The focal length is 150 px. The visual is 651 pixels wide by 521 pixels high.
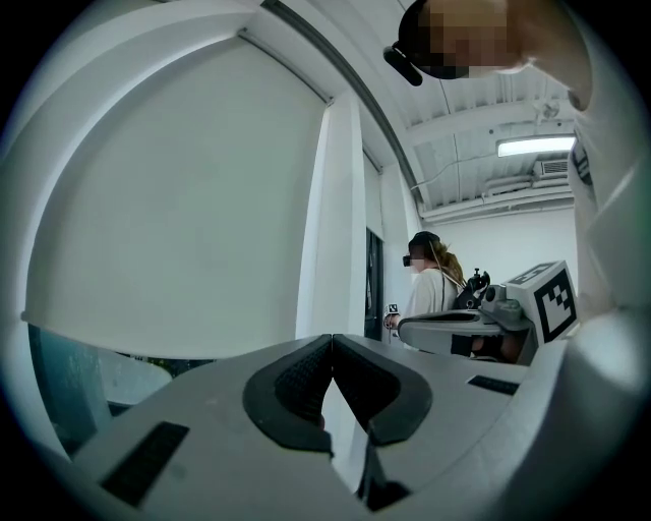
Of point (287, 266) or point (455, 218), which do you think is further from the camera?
point (455, 218)

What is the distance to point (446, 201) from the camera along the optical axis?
6.914 ft

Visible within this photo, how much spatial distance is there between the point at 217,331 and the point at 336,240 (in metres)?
0.414

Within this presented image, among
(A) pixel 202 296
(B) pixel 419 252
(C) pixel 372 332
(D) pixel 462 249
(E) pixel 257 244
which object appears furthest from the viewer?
(D) pixel 462 249

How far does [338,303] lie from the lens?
424 mm

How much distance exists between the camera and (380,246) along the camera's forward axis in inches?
46.00

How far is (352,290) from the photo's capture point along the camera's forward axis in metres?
0.414

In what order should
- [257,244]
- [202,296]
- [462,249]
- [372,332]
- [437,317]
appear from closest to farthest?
[437,317] < [202,296] < [257,244] < [372,332] < [462,249]

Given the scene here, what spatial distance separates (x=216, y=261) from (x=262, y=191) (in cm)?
25.3

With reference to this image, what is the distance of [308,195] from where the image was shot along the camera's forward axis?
1.928 feet

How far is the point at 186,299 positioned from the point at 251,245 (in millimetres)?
212

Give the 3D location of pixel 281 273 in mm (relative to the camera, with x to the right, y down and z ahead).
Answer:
(-143, 41, 467)

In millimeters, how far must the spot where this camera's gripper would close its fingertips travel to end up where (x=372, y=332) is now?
1111

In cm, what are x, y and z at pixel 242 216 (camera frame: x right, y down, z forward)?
(-23.2, -12.1, 38.3)

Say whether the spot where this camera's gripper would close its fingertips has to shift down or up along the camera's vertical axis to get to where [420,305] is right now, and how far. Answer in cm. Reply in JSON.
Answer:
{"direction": "down", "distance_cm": 13.4}

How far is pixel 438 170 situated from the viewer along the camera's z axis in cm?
154.6

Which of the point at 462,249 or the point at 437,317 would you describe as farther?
the point at 462,249

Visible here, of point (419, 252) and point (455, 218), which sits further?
point (455, 218)

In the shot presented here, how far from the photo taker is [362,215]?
1.654 ft

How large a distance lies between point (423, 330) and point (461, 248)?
8.768 ft

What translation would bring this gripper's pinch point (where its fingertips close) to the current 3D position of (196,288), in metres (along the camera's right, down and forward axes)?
(-0.301, 0.011, 0.172)

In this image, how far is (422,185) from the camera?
1657 mm

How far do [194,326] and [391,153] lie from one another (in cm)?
171.8

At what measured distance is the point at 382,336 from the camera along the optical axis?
102.0cm

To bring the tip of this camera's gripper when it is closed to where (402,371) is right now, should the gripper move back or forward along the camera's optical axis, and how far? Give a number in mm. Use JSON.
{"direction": "back", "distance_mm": 59}

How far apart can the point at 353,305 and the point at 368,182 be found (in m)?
1.050

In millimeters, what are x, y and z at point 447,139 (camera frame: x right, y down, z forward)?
(1275, -1279, 1124)
